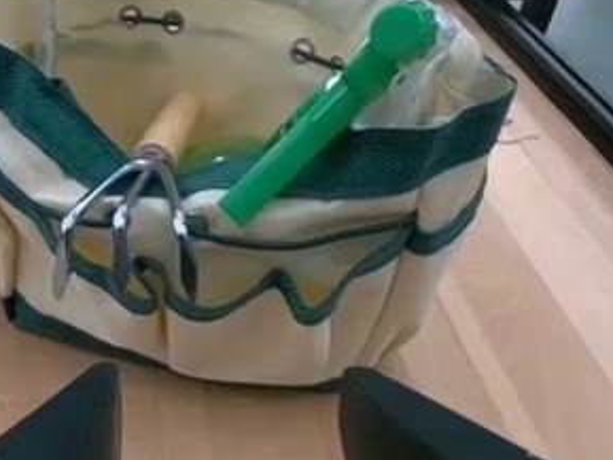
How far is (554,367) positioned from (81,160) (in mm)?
239

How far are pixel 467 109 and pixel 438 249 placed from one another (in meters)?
0.050

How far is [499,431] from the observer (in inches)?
12.03

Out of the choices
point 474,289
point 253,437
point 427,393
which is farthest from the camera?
point 474,289

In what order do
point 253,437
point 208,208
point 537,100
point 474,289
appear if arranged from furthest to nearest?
point 537,100 → point 474,289 → point 253,437 → point 208,208

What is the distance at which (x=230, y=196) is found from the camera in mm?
210

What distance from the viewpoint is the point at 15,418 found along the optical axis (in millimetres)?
262

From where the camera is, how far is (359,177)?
0.218m

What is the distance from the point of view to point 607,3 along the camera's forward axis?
126.40 inches

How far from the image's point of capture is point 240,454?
0.271 m

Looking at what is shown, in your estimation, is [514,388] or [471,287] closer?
[514,388]

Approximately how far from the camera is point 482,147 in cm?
22.9

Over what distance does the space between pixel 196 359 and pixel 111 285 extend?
4.5cm

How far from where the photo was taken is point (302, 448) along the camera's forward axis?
0.917 feet

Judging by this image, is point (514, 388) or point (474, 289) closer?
point (514, 388)

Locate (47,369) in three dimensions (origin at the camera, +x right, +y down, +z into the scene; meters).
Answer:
(-0.113, 0.061, 0.284)

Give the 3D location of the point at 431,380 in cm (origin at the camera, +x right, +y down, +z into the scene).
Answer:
(5.5, 6.8, 32.1)

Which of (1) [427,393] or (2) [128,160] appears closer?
(2) [128,160]

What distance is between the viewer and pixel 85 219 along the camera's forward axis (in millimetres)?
222

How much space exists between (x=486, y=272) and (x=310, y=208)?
0.198 m

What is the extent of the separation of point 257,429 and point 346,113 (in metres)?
0.142

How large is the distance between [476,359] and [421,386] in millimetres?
35

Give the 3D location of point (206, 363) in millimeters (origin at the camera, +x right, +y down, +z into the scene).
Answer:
(-39, 52, 264)
